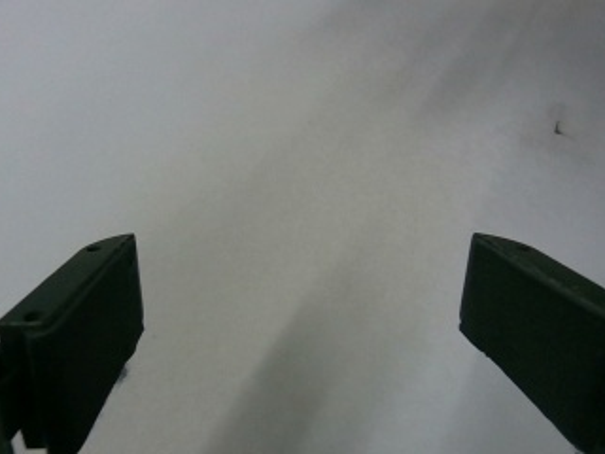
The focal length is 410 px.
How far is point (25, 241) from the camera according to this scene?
7.32 inches

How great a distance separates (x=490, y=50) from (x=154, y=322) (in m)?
0.256

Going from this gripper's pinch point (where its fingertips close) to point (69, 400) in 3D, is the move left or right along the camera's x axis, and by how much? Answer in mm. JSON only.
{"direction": "left", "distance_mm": 39}

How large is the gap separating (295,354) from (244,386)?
0.075ft

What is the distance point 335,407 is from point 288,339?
1.20 inches

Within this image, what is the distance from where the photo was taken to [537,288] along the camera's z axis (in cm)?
7.7

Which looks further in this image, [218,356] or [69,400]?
[218,356]

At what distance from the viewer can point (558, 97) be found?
24.3 cm

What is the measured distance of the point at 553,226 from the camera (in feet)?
0.638

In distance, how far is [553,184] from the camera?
0.682ft

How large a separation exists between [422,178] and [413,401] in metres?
0.106

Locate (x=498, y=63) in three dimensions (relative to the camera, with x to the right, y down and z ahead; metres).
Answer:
(0.119, -0.100, 0.260)

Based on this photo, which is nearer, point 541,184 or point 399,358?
point 399,358

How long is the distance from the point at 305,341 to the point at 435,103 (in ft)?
0.516

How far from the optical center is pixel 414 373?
0.157 m

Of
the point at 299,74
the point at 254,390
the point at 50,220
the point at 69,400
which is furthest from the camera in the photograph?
the point at 299,74

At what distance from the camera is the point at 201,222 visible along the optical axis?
7.60 inches

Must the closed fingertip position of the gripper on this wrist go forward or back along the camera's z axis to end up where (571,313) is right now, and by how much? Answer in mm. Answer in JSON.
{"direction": "back", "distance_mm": 43}

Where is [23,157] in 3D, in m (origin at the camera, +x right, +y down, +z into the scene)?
(-0.154, -0.038, 0.214)

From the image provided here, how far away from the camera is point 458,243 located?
0.189 metres

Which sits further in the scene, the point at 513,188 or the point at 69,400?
the point at 513,188

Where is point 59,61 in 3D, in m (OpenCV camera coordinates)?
(-0.163, -0.111, 0.262)

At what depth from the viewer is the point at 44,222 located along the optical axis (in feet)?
0.629

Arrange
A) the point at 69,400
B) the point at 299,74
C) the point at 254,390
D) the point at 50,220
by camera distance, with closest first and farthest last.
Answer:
the point at 69,400 < the point at 254,390 < the point at 50,220 < the point at 299,74

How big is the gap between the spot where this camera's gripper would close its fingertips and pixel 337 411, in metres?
0.070

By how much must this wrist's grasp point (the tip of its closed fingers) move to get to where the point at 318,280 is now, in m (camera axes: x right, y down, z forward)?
(0.006, 0.016, 0.063)
